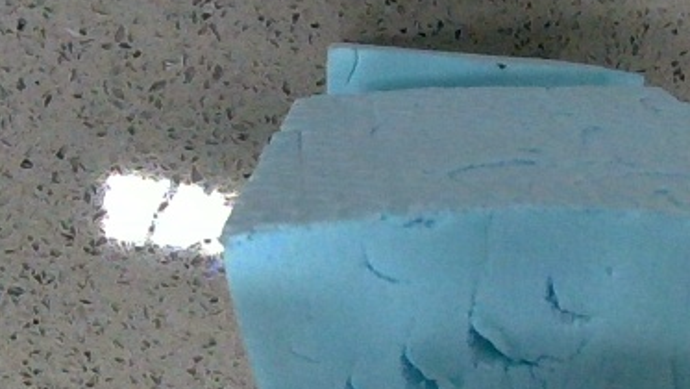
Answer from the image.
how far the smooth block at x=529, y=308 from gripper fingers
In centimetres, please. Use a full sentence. The smooth block at x=529, y=308 is located 3.4 centimetres from the end effector's fingertips.
